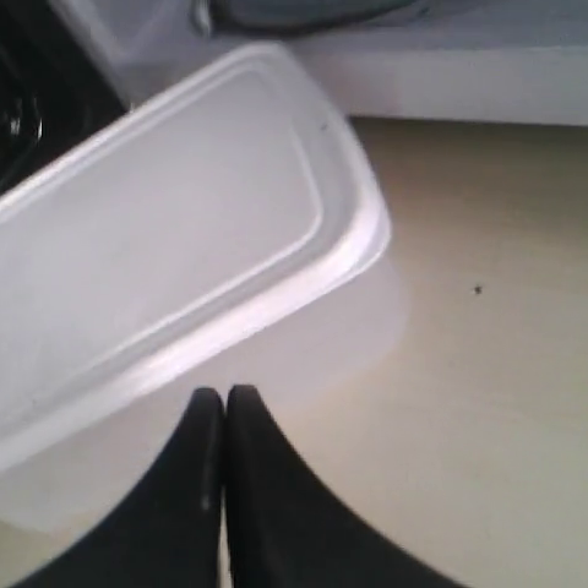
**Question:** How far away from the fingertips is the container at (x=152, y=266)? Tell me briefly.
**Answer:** 8.7 cm in a straight line.

